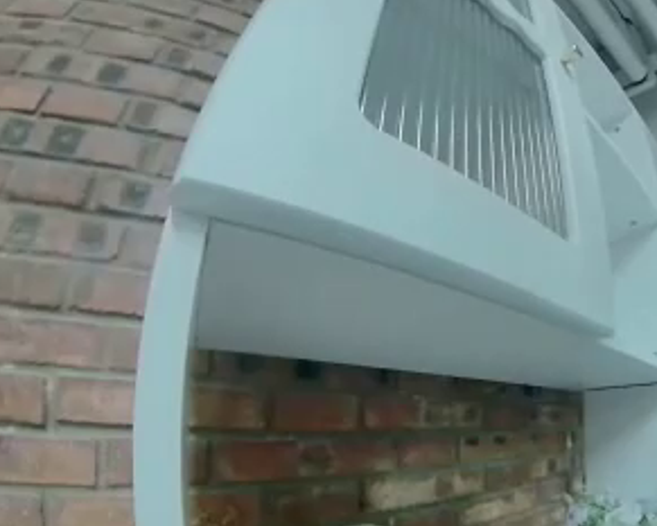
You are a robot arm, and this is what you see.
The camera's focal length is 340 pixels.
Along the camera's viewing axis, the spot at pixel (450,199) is 165 mm out.
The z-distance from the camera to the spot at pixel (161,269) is 123 mm.
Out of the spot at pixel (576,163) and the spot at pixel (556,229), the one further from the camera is the spot at pixel (576,163).
